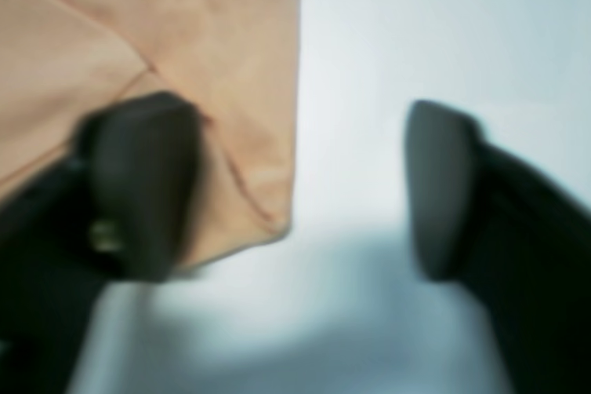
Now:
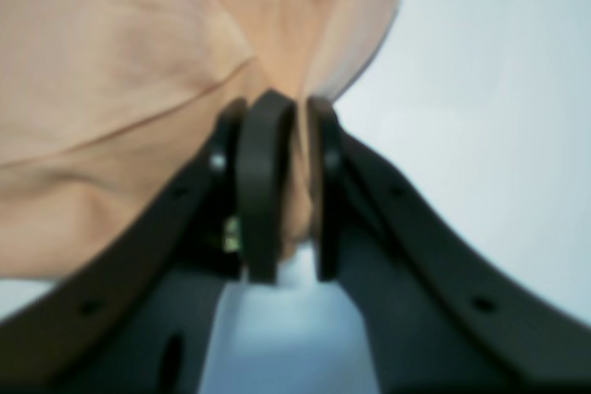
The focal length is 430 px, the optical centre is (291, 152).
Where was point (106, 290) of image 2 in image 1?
on the gripper
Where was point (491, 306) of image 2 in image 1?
on the gripper
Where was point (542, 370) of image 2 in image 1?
on the gripper
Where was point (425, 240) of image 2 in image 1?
on the gripper
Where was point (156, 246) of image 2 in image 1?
on the gripper
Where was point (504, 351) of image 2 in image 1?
on the gripper
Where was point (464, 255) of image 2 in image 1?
on the gripper
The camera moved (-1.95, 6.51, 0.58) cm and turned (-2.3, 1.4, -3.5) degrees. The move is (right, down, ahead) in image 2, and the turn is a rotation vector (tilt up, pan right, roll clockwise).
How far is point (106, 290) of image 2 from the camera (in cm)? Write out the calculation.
Match in image 1: it moves with the camera, so can't triangulate
Depth by eye ≈ 6.3 cm
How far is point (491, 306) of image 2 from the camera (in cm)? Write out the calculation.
Match in image 1: it moves with the camera, so can't triangulate
Depth by eye ≈ 5.9 cm
